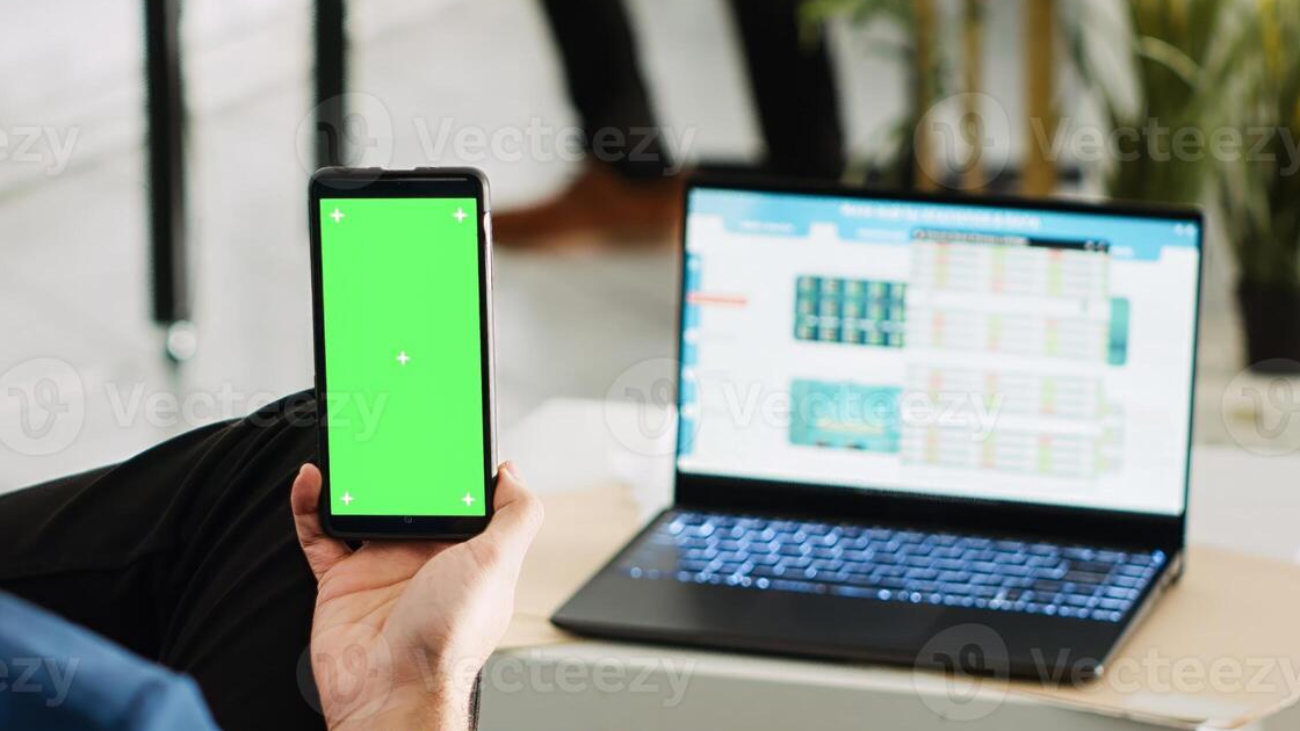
What is the longest dimension of the smartphone (meters)?
=> roughly 0.17 m
What gripper opening do I need for the smartphone (meters)?
=> roughly 0.08 m
0.2 m of clearance, enough for the brown shoe located at (x=598, y=215)?
=> yep
